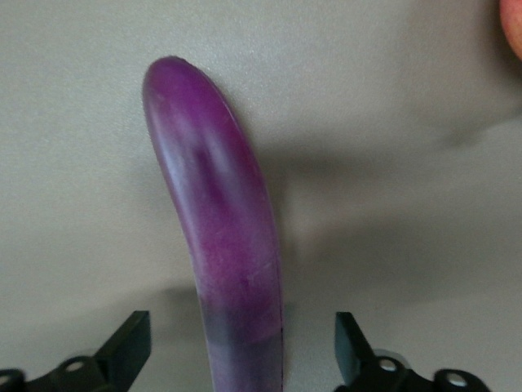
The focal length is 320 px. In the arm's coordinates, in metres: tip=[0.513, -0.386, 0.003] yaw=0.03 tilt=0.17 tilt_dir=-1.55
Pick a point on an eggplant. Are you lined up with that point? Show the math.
Eggplant: at (225, 238)
Going straight down, the gripper lands at: (243, 319)
Offset right in the image ≈ -0.004 m
Offset up in the image ≈ 0.054 m
Image right, in the arm's axes = (cos(yaw), sin(yaw)) = (cos(0.03), sin(0.03)) = (1.000, 0.030)
Image up, in the arm's axes = (-sin(yaw), cos(yaw)) = (-0.030, 1.000)
Move = offset right · image right + offset up · image up = -0.004 · (1.000, 0.030) + 0.054 · (-0.030, 1.000) = (-0.006, 0.054) m
Target = tip + move = (0.513, -0.386) + (-0.006, 0.054) = (0.507, -0.332) m
Distance to move = √((-0.006)² + 0.054²) = 0.054 m
Lined up (within 0.02 m)? 0.054 ≥ 0.02, so no
